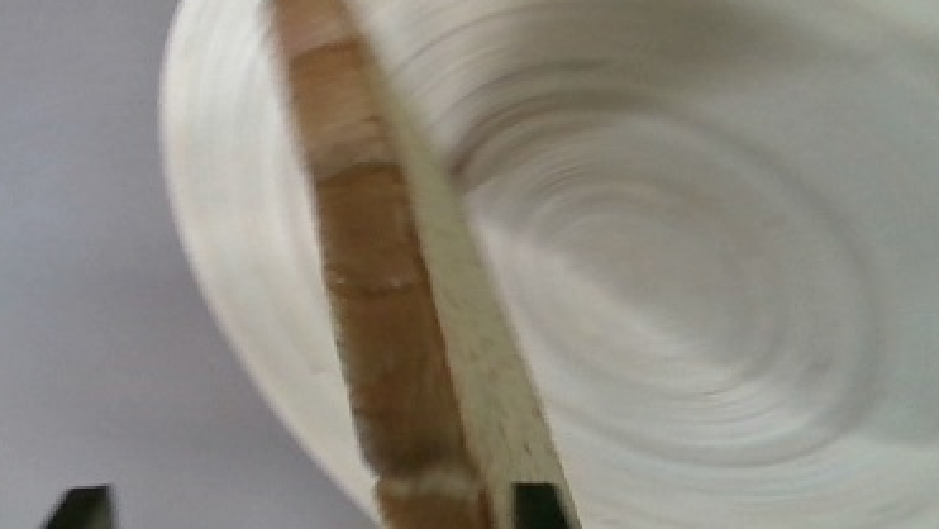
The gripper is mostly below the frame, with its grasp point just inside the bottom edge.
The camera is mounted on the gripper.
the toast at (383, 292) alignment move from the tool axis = Right by 1 centimeter, then up by 4 centimeters.
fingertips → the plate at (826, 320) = 14 centimeters.
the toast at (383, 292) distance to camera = 16 centimeters.
